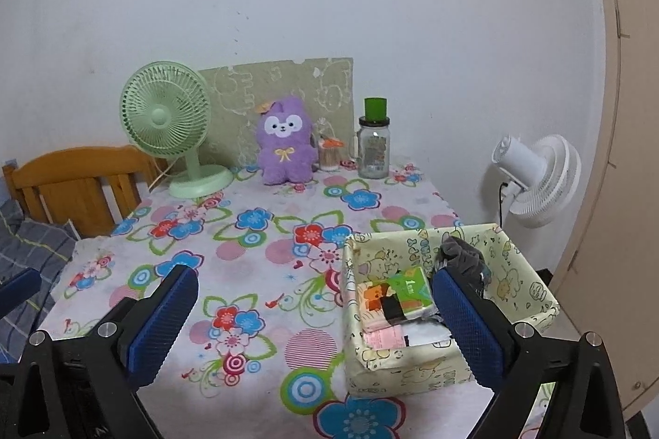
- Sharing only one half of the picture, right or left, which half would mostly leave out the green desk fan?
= right
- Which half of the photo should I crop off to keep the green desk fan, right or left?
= right
